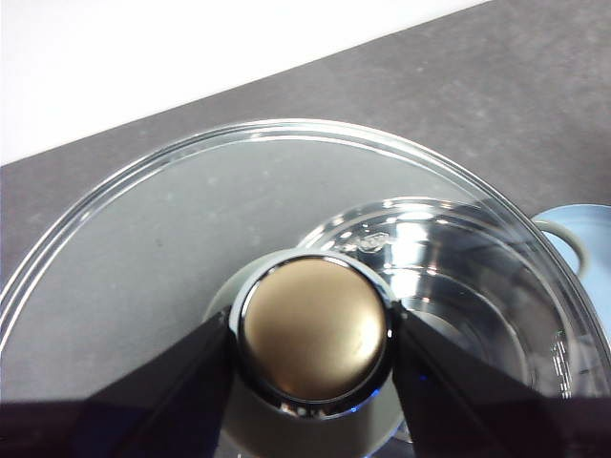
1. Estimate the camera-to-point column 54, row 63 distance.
around 24.2 inches
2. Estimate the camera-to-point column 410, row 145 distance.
around 7.5 inches
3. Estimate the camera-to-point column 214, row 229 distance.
around 19.6 inches
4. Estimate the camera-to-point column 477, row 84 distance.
around 27.9 inches
